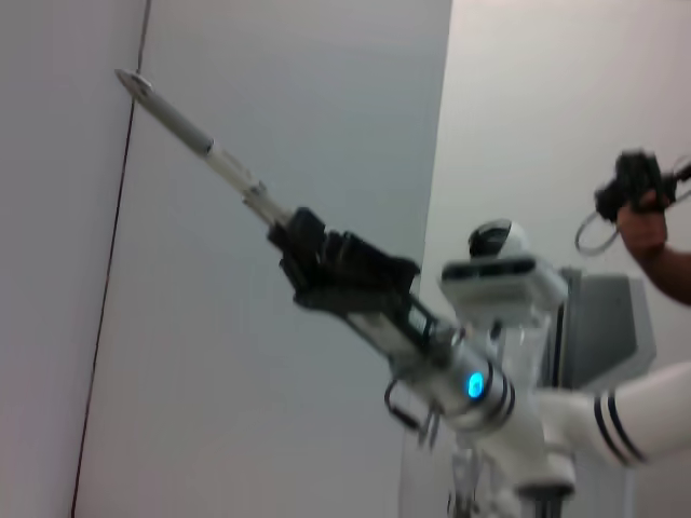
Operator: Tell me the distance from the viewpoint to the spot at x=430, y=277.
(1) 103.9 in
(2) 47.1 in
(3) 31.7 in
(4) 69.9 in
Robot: (1) 103.9 in
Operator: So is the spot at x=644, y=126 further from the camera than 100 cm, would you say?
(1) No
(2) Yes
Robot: (2) Yes
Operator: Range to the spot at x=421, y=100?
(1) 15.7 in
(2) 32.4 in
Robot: (2) 32.4 in
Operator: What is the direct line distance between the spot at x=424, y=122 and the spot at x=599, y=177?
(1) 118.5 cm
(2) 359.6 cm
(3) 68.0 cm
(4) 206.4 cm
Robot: (4) 206.4 cm
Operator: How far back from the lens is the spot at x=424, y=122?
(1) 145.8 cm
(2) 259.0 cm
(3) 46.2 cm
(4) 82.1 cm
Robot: (4) 82.1 cm
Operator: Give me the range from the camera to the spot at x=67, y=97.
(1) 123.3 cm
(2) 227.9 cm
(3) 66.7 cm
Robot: (3) 66.7 cm
